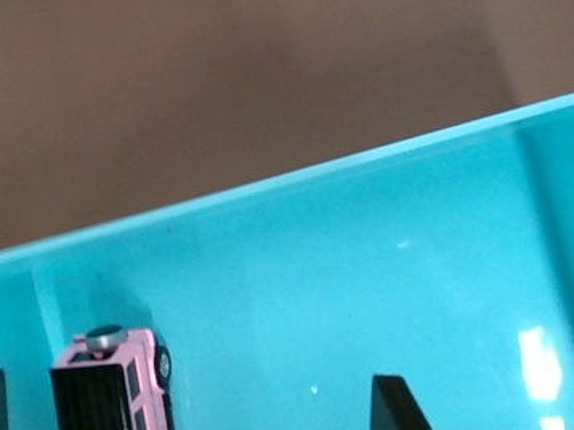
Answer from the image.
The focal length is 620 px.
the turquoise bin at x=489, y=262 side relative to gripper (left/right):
right
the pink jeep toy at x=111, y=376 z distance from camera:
318 mm
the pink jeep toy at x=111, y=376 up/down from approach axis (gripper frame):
down by 68 mm
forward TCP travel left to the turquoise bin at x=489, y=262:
161 mm
